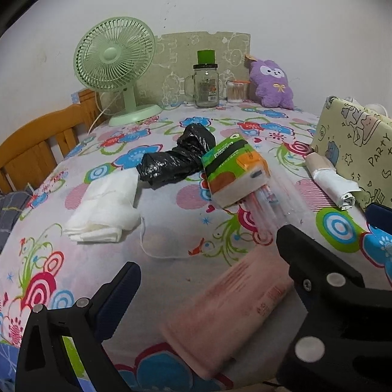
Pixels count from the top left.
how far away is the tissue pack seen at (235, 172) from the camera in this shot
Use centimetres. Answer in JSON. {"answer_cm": 15.2}
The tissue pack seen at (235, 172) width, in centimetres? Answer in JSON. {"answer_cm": 5.4}
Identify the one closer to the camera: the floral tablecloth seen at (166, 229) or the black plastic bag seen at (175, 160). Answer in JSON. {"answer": "floral tablecloth"}
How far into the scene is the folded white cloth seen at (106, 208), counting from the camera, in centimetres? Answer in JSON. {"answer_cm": 13.7}
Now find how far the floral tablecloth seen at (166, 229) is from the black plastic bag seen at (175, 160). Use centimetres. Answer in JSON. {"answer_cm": 8.2}
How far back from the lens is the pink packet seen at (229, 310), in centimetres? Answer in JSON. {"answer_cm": 9.6}
